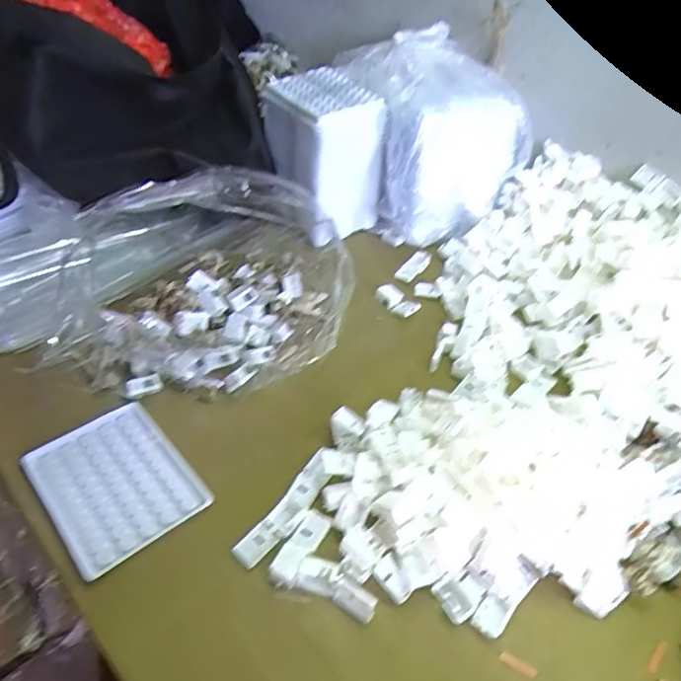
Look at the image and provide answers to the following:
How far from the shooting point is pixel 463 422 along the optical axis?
0.416 metres

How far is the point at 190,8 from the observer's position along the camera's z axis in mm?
654

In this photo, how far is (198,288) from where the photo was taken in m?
0.529

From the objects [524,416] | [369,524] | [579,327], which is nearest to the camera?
[369,524]

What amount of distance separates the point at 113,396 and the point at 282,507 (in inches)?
7.03

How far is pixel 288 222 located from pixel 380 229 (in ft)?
0.750

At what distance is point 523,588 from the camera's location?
14.44 inches

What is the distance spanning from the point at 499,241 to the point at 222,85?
37.0cm

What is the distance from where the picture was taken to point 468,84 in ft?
2.044

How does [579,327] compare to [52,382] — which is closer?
[52,382]

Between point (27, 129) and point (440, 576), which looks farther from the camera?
point (27, 129)

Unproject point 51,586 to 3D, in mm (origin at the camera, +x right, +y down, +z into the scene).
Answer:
(-210, 179, 409)

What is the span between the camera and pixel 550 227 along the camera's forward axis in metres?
0.637

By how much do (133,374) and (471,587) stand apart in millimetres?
322

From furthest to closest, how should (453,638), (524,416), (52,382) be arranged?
(52,382) → (524,416) → (453,638)

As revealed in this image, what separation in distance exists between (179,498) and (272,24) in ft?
2.706

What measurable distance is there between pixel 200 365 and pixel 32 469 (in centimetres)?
15.1

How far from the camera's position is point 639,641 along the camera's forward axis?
35.4cm

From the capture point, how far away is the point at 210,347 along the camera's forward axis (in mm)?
504

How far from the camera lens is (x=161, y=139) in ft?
2.268

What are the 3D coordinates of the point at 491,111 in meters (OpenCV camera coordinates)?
(0.166, -0.252, 0.618)

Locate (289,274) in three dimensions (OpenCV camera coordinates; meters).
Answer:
(-0.052, -0.067, 0.571)

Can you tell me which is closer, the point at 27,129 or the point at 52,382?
the point at 52,382
